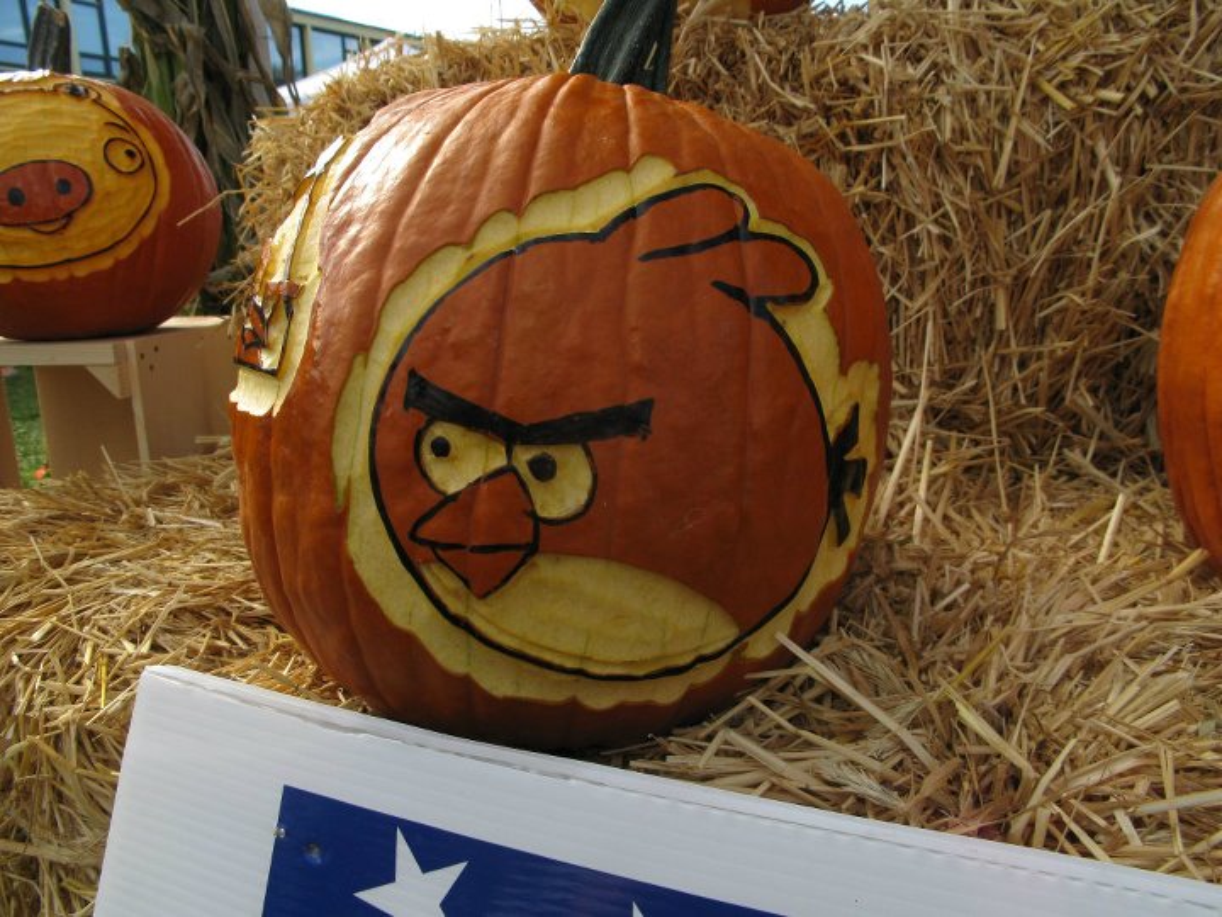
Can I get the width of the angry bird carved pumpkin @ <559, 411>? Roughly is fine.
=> 361 mm
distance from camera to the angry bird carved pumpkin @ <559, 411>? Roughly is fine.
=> 684 mm
